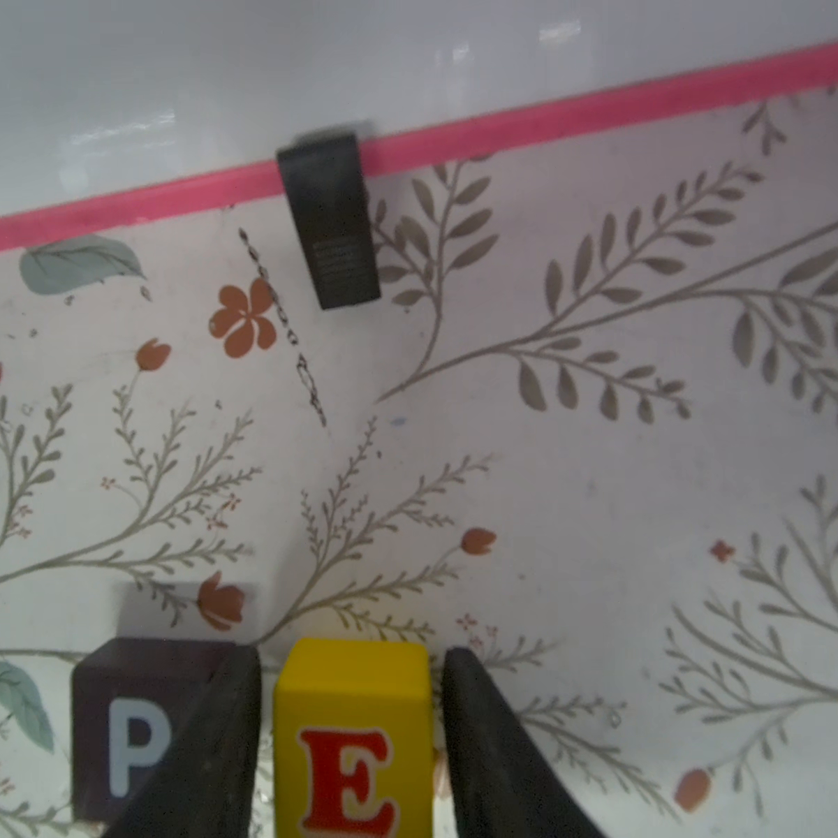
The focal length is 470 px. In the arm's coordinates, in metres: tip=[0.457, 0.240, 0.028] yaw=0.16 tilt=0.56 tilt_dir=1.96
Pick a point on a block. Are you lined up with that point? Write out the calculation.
Block: at (354, 688)
Where the gripper would land: (353, 680)
Gap right in the picture ≈ 0.002 m
Gap up in the picture ≈ 0.004 m
Picture right, in the arm's axes = (cos(yaw), sin(yaw)) = (cos(0.16), sin(0.16)) = (0.987, 0.159)
Picture up, in the arm's axes = (-sin(yaw), cos(yaw)) = (-0.159, 0.987)
Move = gap right × picture right + gap up × picture up = 0.002 × (0.987, 0.159) + 0.004 × (-0.159, 0.987) = (0.001, 0.004) m
New position = tip + move = (0.457, 0.240) + (0.001, 0.004) = (0.458, 0.244) m
Length of the move = √(0.001² + 0.004²) = 0.004 m
Lined up (within 0.02 m)? 0.004 < 0.02, so yes
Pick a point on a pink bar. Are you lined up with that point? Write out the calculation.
Pink bar: at (70, 222)
Where the gripper would land: (353, 680)
Gap right in the picture ≈ -0.051 m
Gap up in the picture ≈ 0.083 m
Picture right, in the arm's axes = (cos(yaw), sin(yaw)) = (cos(0.16), sin(0.16)) = (0.987, 0.159)
Picture up, in the arm's axes = (-sin(yaw), cos(yaw)) = (-0.159, 0.987)
Move = gap right × picture right + gap up × picture up = -0.051 × (0.987, 0.159) + 0.083 × (-0.159, 0.987) = (-0.064, 0.074) m
New position = tip + move = (0.457, 0.240) + (-0.064, 0.074) = (0.393, 0.314) m
Length of the move = √((-0.064)² + 0.074²) = 0.098 m
Lined up (within 0.02 m)? 0.098 ≥ 0.02, so no
